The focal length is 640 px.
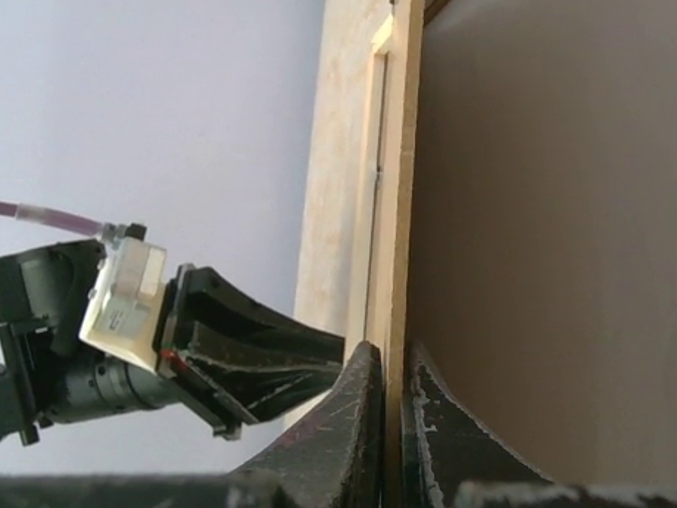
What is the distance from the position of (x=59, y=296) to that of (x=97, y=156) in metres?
0.360

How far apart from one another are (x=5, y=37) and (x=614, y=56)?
695 millimetres

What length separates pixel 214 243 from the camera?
763mm

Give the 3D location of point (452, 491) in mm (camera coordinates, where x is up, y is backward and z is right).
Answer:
(-25, -67, 12)

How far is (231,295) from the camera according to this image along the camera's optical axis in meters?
0.412

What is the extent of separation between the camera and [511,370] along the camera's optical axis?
0.248 m

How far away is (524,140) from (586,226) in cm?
6.2

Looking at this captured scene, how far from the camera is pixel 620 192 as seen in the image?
193 mm

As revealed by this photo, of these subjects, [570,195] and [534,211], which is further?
[534,211]

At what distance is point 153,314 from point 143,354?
25 mm

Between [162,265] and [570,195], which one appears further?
[162,265]

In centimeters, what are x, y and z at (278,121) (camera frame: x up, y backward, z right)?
(15.9, -78.0, -6.9)

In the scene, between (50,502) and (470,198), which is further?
(470,198)

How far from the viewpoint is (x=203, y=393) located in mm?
399

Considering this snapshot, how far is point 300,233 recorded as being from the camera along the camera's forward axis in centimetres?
78.7

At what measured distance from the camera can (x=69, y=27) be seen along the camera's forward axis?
0.729 m

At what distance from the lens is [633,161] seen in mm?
188

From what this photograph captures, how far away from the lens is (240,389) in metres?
0.407

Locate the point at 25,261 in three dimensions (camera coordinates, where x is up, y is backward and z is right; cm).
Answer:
(-0.5, -42.0, -19.3)

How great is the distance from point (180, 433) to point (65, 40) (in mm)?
454

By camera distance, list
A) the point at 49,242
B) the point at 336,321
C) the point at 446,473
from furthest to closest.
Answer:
the point at 49,242 → the point at 336,321 → the point at 446,473

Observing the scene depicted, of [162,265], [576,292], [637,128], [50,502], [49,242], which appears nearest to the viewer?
[50,502]

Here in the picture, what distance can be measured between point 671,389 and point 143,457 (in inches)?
27.11
